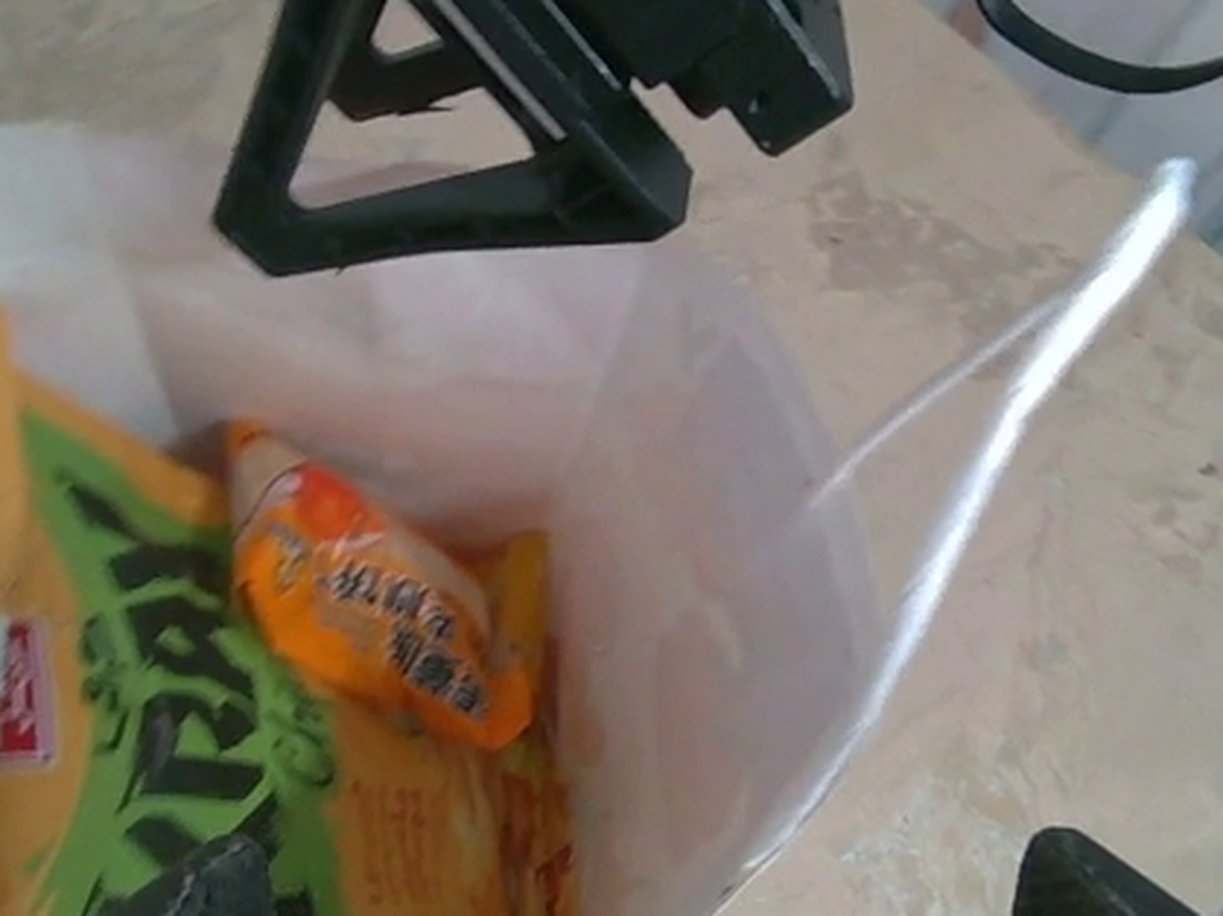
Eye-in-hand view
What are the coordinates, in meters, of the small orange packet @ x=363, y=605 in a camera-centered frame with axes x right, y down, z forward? -0.064, 0.027, 0.277
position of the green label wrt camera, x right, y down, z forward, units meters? -0.083, 0.051, 0.227
